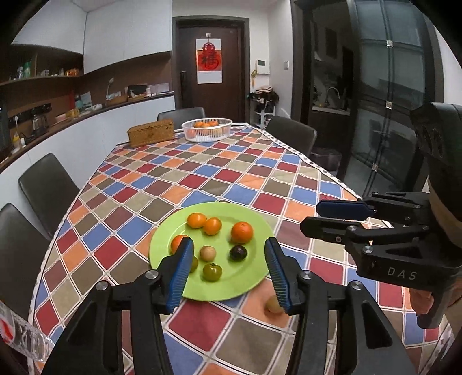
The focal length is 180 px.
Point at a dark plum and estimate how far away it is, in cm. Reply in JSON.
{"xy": [238, 252], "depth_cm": 27.1}
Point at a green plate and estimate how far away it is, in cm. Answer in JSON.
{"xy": [248, 277], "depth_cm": 24.0}
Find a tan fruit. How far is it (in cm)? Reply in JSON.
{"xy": [273, 305], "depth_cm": 19.7}
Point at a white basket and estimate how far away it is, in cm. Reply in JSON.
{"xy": [207, 129], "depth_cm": 78.6}
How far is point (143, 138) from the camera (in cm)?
81.4
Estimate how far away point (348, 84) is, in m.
2.121
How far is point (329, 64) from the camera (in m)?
1.750
